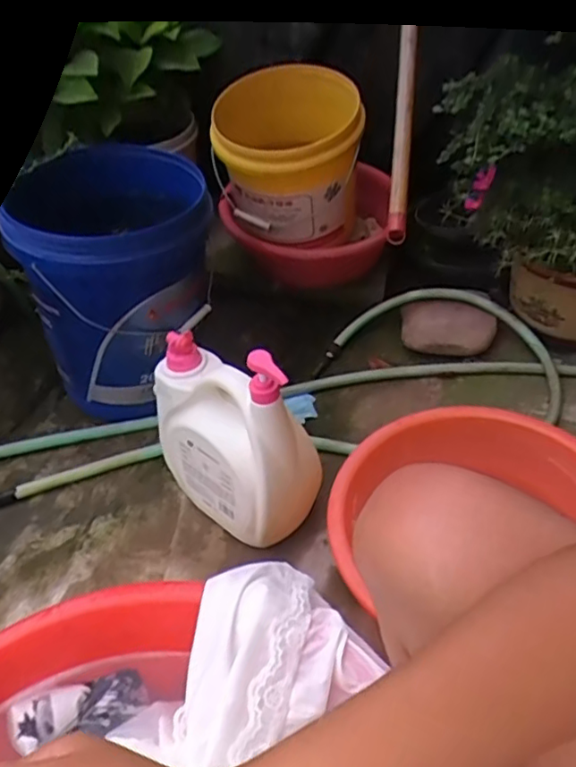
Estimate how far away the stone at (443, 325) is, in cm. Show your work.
Endpoints: (401, 324), (497, 331)
Physical size ≈ 17.8 cm
Size in pixels = √((497 - 401)² + (331 - 324)²) = 96 px
Focal length ≈ 610 px
Depth = focal length · physical size / size in pixels = 610 · 17.8 / 96 = 113.1 cm
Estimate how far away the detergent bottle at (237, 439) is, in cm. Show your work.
Endpoints: (185, 331), (273, 545)
Physical size ≈ 31.4 cm
Size in pixels = √((273 - 185)² + (545 - 331)²) = 231 px
Depth = focal length · physical size / size in pixels = 610 · 31.4 / 231 = 82.9 cm
